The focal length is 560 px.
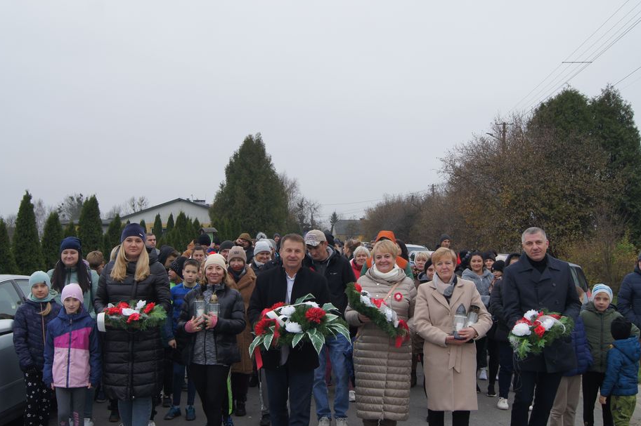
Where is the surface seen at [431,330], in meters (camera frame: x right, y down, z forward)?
(1.03, 1.10, 5.23)

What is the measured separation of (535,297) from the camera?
5.44 m

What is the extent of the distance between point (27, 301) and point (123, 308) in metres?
1.29

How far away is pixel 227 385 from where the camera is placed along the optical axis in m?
5.98

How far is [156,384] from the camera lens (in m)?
5.53

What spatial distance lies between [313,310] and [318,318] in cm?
8

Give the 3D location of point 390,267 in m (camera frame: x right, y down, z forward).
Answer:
(0.72, 0.56, 5.77)

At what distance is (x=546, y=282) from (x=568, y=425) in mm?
1895

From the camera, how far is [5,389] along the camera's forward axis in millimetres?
5856

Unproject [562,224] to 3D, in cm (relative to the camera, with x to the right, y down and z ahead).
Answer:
(925, 43, 2148)

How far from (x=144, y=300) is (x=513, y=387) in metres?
6.01

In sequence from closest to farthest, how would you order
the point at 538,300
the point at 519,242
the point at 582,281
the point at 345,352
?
1. the point at 538,300
2. the point at 345,352
3. the point at 582,281
4. the point at 519,242

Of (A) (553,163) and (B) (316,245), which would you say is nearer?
(B) (316,245)

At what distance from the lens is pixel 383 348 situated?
548cm

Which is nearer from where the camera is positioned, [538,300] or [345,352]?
[538,300]

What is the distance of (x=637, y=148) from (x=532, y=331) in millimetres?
28674

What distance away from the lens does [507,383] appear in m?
8.02

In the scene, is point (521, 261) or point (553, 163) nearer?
point (521, 261)

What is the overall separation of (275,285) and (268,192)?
51.8 metres

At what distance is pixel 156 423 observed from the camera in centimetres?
703

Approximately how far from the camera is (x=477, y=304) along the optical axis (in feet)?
17.5

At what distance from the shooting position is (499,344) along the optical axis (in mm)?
8168

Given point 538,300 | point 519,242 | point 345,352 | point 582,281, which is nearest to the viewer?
point 538,300
